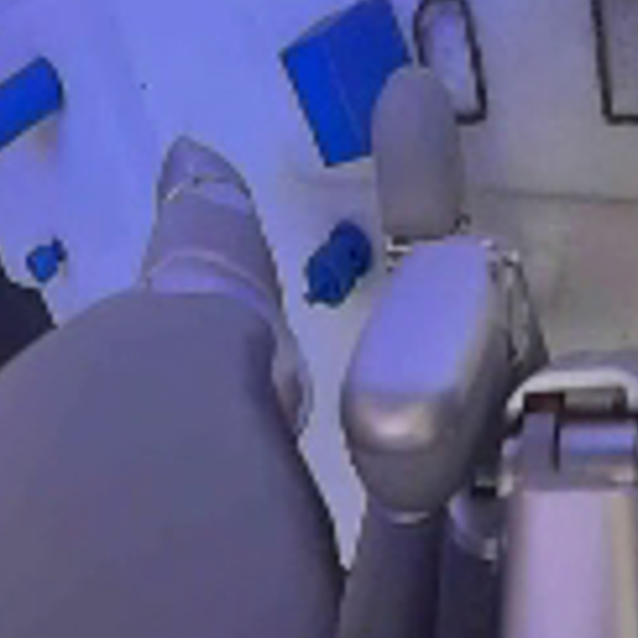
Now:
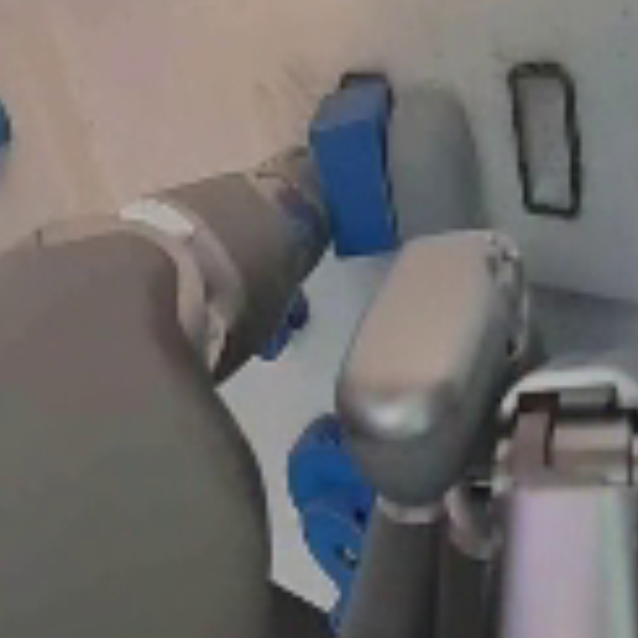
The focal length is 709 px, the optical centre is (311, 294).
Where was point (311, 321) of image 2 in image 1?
[373, 264]
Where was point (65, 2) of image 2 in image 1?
out of view
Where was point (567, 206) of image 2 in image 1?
out of view
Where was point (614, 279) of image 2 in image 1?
out of view
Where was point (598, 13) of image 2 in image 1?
out of view
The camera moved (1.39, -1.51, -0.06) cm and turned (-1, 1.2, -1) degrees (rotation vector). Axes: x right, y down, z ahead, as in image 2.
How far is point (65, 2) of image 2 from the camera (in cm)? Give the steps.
Match in image 1: out of view, so can't triangulate
Estimated depth ~ 18.9 cm
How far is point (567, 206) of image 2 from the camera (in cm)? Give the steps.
Match in image 1: out of view, so can't triangulate
Estimated depth ~ 12.2 cm
